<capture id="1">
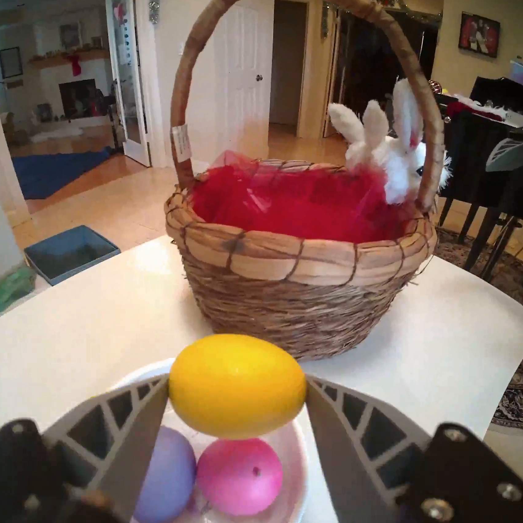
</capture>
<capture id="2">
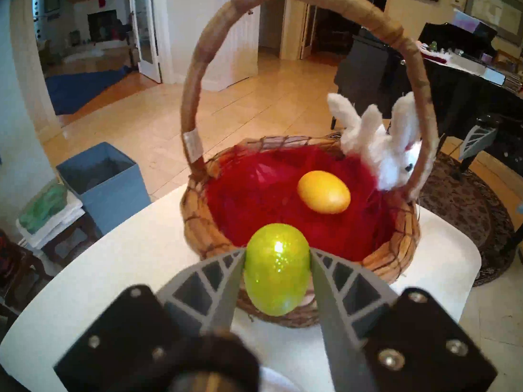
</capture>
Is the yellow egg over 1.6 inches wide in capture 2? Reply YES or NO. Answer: YES.
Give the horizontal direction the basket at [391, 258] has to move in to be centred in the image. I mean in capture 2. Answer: Left.
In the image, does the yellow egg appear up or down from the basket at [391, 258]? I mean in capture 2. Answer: Up.
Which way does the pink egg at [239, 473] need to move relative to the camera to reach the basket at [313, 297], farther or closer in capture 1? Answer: Farther.
